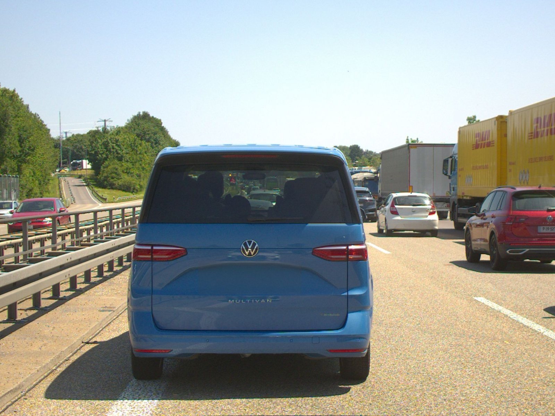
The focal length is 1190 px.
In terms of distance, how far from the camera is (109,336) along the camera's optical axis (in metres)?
12.4

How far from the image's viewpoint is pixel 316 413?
813 cm

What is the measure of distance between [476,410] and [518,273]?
1399 cm

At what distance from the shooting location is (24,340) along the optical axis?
453 inches

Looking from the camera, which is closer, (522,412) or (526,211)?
(522,412)

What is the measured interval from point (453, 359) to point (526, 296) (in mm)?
6795

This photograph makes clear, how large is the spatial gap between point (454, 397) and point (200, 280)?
2.08m

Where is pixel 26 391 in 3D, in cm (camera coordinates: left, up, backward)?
(184, -134, -875)

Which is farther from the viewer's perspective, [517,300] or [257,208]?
[517,300]

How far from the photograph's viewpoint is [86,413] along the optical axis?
813 centimetres

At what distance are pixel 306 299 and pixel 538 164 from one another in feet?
86.6

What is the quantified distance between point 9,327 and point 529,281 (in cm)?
1049

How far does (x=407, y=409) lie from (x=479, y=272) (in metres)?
14.1

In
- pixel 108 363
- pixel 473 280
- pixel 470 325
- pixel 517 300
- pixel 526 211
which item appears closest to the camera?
pixel 108 363

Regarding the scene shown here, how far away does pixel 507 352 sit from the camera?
37.0 feet

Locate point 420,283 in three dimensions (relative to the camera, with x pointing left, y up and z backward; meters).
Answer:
(-2.33, -1.22, -19.38)

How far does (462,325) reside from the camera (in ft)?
44.3

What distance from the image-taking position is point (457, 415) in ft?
26.6

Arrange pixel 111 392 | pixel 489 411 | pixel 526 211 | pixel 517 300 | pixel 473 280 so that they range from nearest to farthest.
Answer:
pixel 489 411 < pixel 111 392 < pixel 517 300 < pixel 473 280 < pixel 526 211

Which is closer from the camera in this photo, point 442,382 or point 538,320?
point 442,382

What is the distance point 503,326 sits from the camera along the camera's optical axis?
13.4 meters

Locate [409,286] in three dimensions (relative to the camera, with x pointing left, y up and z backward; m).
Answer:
(-2.08, -1.23, -18.72)

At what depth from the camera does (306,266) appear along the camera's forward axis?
8.73m
